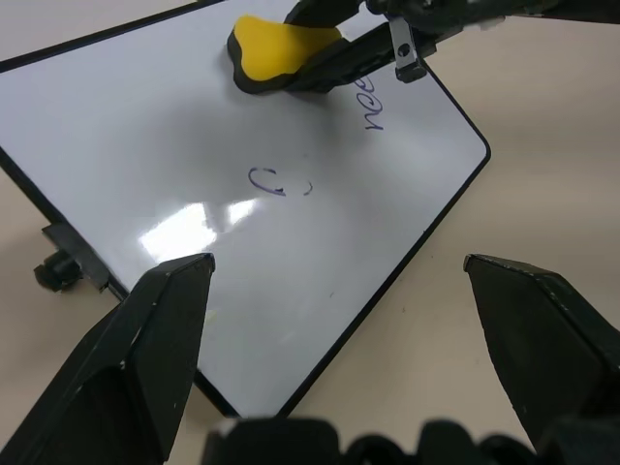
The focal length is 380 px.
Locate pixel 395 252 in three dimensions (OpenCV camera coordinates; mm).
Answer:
(52, 11, 232)

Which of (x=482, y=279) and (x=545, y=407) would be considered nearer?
(x=545, y=407)

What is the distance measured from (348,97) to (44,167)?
0.583ft

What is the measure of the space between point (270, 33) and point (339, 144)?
0.07 metres

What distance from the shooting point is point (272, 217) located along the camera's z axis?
19.7 centimetres

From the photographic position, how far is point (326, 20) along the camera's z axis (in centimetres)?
22.4

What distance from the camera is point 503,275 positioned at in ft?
0.29

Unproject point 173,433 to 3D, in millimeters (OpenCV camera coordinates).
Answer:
(-26, 39, 73)

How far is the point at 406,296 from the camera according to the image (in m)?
0.23

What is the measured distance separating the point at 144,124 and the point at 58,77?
3.9 centimetres

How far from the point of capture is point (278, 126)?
218mm

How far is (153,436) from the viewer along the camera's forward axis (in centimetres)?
6.6

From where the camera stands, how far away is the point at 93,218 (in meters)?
0.15

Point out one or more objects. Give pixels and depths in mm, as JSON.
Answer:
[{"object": "short fleck", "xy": [311, 188], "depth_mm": 216}, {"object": "small black knob", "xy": [53, 272], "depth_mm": 142}, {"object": "scribble", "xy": [372, 106], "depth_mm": 261}]

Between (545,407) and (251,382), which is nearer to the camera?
(545,407)

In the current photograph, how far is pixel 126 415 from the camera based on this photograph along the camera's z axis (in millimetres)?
62

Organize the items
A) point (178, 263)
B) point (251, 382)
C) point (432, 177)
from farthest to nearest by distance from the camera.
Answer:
point (432, 177)
point (251, 382)
point (178, 263)

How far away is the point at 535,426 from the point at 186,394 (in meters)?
0.07
